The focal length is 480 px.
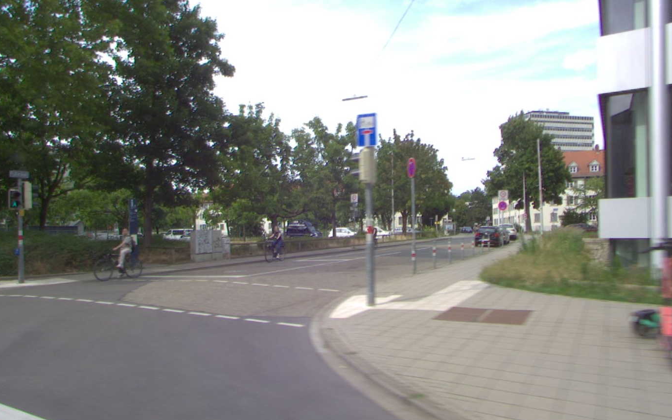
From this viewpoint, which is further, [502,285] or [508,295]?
[502,285]

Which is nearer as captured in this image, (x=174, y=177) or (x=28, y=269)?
(x=28, y=269)

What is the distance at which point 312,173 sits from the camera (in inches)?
1537

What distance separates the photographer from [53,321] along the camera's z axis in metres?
7.81

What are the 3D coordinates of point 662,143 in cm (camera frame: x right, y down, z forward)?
(727, -142, 1109)

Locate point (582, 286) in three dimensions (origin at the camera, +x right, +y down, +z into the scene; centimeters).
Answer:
(545, 163, 1082)

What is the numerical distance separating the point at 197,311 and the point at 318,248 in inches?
978

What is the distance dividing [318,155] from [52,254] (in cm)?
2785

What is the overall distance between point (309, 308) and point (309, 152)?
1008 inches

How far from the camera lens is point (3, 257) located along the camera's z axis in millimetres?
15912

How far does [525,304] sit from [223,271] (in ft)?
39.0

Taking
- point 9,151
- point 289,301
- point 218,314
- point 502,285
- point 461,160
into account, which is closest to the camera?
point 218,314

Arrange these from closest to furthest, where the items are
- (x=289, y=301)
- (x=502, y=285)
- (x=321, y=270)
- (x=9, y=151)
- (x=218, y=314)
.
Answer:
1. (x=218, y=314)
2. (x=289, y=301)
3. (x=502, y=285)
4. (x=321, y=270)
5. (x=9, y=151)

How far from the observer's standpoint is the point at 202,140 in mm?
23404

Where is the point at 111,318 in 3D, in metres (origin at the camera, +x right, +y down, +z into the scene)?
(-3.90, 1.82, 8.11)

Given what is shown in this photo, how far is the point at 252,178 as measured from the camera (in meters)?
29.4

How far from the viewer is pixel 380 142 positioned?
31.0ft

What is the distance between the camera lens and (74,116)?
18.0 metres

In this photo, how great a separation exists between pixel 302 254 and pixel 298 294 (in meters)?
16.9

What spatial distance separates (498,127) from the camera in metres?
81.5

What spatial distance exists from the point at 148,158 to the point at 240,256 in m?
6.88

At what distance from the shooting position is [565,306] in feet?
27.6

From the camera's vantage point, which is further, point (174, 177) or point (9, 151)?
point (174, 177)
